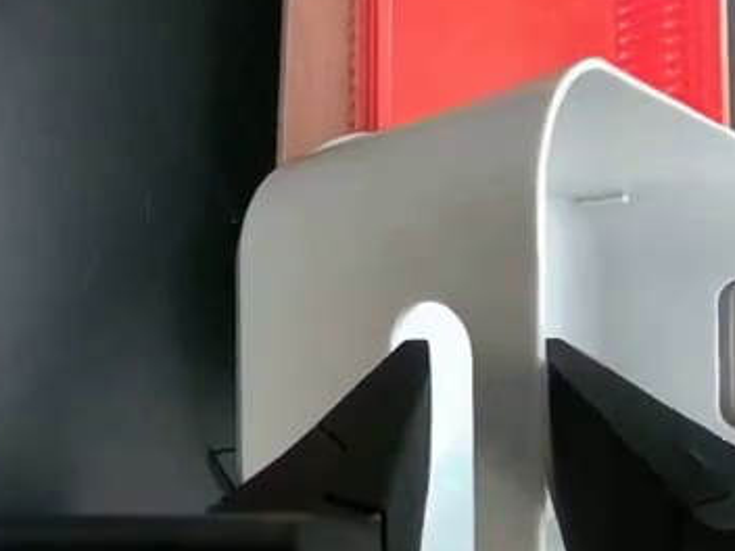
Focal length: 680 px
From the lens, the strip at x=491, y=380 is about 4.0 inches away.
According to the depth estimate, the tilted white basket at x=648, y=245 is 8.7 inches from the camera.
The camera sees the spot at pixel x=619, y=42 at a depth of 12.2 inches.
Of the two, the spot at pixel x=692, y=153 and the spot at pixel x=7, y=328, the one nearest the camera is the spot at pixel x=692, y=153.
